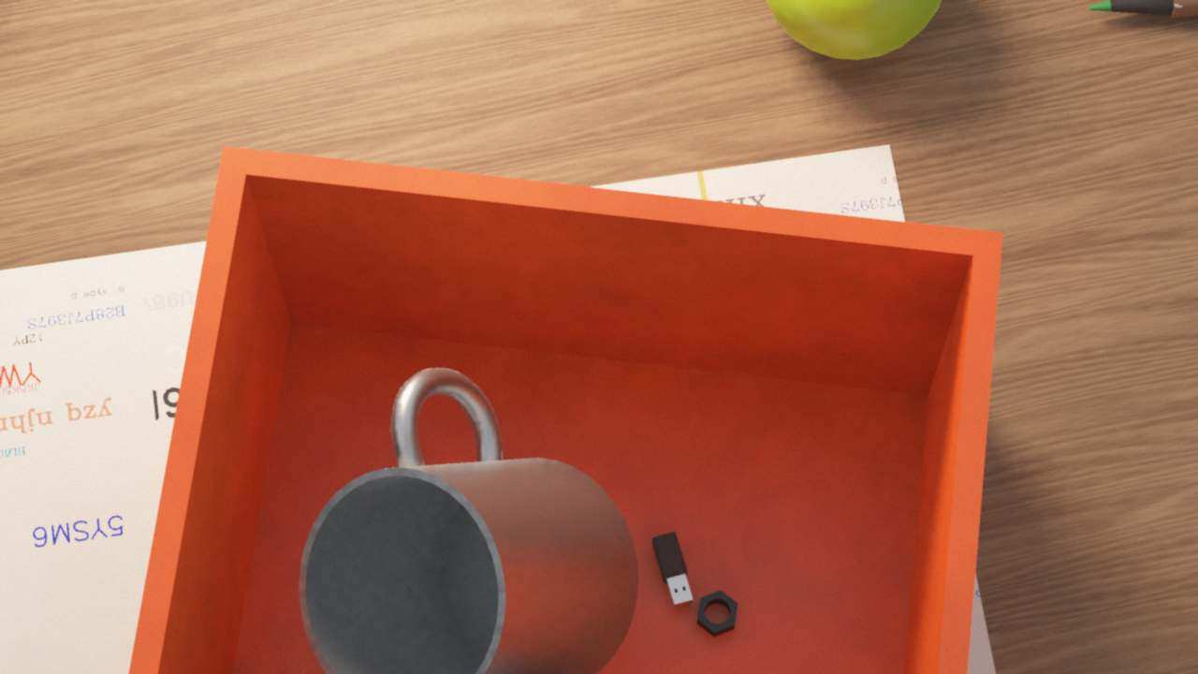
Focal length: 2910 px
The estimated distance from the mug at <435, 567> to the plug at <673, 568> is 0.12 m.
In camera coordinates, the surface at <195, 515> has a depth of 1.09 m.
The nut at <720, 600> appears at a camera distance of 1.22 m.
